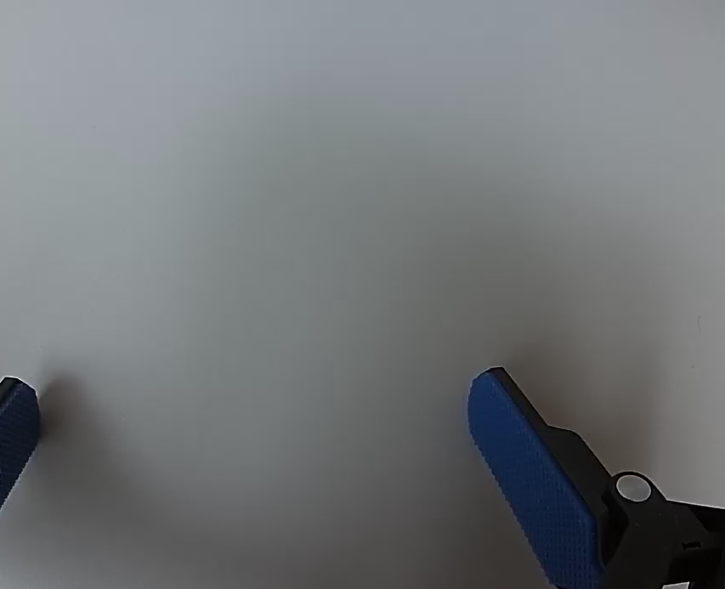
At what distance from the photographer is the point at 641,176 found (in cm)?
18.5

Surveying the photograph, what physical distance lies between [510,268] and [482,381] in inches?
1.90

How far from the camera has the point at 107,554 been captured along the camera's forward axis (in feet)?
0.315

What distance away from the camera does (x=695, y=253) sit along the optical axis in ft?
0.558

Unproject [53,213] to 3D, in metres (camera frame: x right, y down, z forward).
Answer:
(-0.092, -0.023, 0.136)

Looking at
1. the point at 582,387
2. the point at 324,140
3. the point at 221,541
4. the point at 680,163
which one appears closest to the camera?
the point at 221,541

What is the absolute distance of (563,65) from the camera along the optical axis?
0.708 ft

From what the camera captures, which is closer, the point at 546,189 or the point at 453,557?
the point at 453,557

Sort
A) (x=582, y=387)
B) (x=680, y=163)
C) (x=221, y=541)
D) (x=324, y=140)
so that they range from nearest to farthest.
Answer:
1. (x=221, y=541)
2. (x=582, y=387)
3. (x=324, y=140)
4. (x=680, y=163)

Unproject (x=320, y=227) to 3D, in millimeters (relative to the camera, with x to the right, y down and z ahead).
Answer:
(-12, -19, 148)

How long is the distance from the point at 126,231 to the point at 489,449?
0.369 ft

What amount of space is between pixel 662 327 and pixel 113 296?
0.167m

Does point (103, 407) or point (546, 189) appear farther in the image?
point (546, 189)

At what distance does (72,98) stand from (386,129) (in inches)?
4.59

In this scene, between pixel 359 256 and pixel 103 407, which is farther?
pixel 359 256

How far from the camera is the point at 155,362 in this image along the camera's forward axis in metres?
0.121

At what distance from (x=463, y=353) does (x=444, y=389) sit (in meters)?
0.012

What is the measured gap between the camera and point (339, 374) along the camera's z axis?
0.128m

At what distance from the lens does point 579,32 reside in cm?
23.7

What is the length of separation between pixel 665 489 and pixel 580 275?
0.071 metres

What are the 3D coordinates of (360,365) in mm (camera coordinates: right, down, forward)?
(0, 18, 130)

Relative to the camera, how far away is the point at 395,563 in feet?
0.353

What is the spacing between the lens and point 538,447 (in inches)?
3.53
